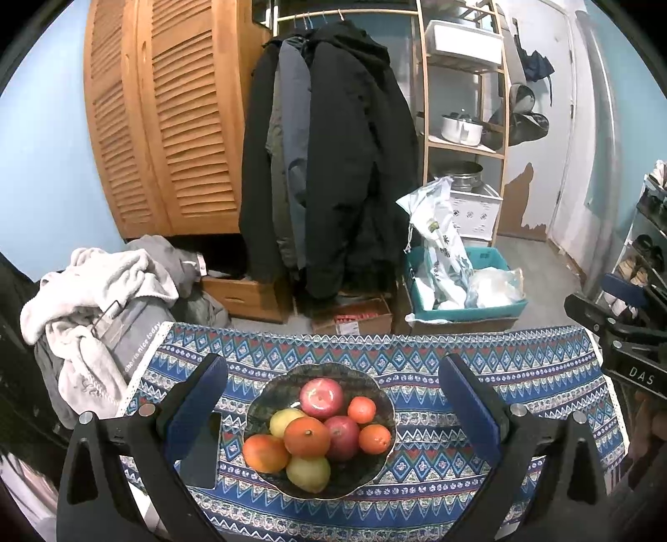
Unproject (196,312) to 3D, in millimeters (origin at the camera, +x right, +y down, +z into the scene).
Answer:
(-503, 118, 857)

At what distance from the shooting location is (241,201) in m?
0.697

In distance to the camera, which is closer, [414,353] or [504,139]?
[414,353]

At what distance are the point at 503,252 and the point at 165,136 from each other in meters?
1.851

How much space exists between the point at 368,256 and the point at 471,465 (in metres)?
0.591

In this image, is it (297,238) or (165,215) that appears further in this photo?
(165,215)

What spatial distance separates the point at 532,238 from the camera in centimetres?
149.1

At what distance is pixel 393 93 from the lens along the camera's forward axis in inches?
25.91

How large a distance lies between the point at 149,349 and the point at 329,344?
1.400ft

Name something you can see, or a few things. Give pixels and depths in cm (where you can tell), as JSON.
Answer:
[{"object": "dark bowl", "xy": [258, 400], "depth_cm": 39.0}, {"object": "table", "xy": [521, 375], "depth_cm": 40.7}, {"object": "fruit bowl", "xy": [377, 467], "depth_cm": 28.8}, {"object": "tablecloth", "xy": [541, 396]}]

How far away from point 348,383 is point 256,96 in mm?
679

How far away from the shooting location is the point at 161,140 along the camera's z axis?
0.582 meters

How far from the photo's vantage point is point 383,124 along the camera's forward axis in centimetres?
53.1

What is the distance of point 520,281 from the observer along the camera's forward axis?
54.8cm

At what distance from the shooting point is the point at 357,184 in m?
0.552

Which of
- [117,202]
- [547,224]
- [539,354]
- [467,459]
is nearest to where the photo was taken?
[467,459]

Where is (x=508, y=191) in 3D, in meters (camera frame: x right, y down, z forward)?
(1.190, -0.605, 1.341)

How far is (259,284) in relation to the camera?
0.895 metres
